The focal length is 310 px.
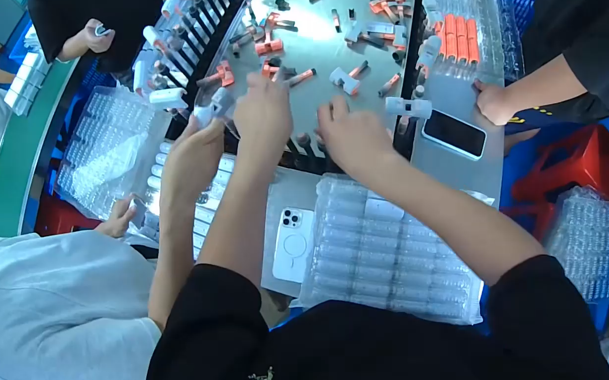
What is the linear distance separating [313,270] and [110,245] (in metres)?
0.43

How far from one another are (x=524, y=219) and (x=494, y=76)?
810 mm

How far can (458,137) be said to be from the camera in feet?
3.74

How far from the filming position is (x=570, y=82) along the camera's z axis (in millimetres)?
395

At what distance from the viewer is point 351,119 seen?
1.267 feet

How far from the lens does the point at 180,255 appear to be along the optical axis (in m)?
0.40

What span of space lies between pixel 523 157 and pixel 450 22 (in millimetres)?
1153

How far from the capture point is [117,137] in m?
0.71

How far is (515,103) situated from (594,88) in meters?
0.20

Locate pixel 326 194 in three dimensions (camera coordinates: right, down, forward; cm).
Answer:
(4.5, 1.0, 63.7)

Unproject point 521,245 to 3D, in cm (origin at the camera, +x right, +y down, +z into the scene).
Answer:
(24.3, 6.9, 27.8)

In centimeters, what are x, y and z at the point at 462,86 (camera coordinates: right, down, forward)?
(40.6, -26.3, 67.7)

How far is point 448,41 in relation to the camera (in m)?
0.68

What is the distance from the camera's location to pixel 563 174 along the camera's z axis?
3.123 ft

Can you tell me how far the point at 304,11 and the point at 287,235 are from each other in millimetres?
658

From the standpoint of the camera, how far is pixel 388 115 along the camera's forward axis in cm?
43.8

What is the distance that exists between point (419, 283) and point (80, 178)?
900mm

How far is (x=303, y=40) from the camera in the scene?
788 mm
